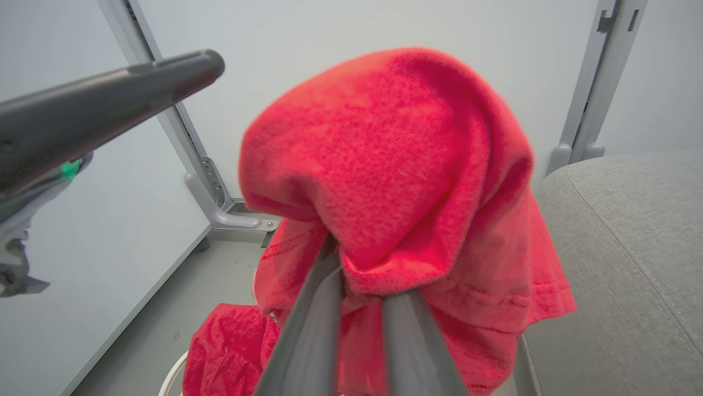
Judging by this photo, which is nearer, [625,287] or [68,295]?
[625,287]

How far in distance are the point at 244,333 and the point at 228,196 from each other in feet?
1.925

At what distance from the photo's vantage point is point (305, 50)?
0.601 metres

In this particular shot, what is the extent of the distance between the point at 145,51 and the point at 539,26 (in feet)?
2.855

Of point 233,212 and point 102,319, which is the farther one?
point 233,212

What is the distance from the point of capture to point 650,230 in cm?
25.2

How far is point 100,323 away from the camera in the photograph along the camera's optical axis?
1.696 feet

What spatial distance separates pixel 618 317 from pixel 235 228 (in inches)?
31.75

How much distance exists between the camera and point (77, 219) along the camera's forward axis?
0.480m

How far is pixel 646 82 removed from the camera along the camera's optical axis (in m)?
0.508

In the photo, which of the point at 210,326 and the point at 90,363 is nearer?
the point at 210,326

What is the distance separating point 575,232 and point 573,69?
0.410 metres

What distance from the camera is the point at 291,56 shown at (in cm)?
61.6

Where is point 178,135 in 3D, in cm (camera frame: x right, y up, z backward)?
(-47.0, 16.7, -72.1)

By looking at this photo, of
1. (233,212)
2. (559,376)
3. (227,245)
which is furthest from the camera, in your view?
(233,212)

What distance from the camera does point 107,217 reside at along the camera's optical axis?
1.749 ft

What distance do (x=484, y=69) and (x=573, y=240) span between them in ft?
1.320

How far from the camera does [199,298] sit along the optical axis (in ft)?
2.282

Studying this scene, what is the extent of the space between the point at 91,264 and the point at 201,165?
15.77 inches

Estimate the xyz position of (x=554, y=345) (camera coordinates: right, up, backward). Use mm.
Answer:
(237, -173, -305)

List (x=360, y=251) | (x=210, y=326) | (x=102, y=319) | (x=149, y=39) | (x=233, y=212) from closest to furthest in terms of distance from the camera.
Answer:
(x=360, y=251)
(x=210, y=326)
(x=102, y=319)
(x=149, y=39)
(x=233, y=212)

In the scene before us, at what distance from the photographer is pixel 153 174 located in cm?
62.9

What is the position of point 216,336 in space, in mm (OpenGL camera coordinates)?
(-210, -216, -411)
